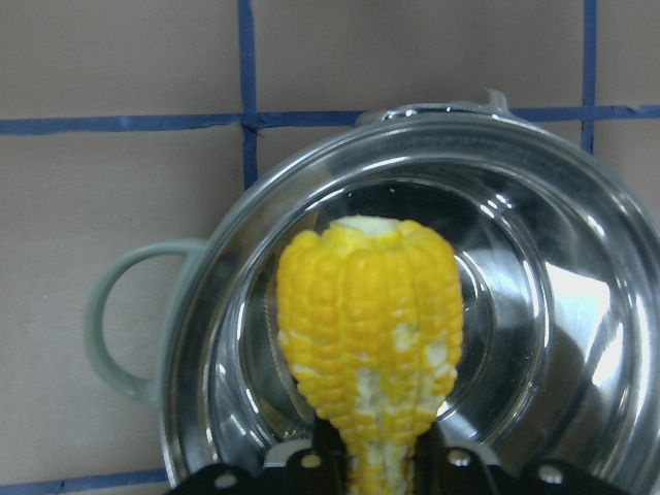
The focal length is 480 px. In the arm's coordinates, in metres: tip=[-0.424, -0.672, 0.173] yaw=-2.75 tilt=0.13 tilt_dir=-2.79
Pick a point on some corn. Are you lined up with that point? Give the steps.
Corn: at (369, 303)
Where the gripper would land: (369, 420)
Error right in the image ≈ -0.007 m
Error up in the image ≈ 0.048 m
Image right, in the arm's axes = (cos(yaw), sin(yaw)) = (cos(-2.75), sin(-2.75)) = (-0.924, -0.382)
Image up, in the arm's axes = (-sin(yaw), cos(yaw)) = (0.382, -0.924)
Move = error right × image right + error up × image up = -0.007 × (-0.924, -0.382) + 0.048 × (0.382, -0.924) = (0.025, -0.042) m
New position = tip + move = (-0.424, -0.672) + (0.025, -0.042) = (-0.399, -0.714) m
Distance to move = √(0.025² + (-0.042)²) = 0.049 m
Lined up (within 0.02 m)? 0.049 ≥ 0.02, so no
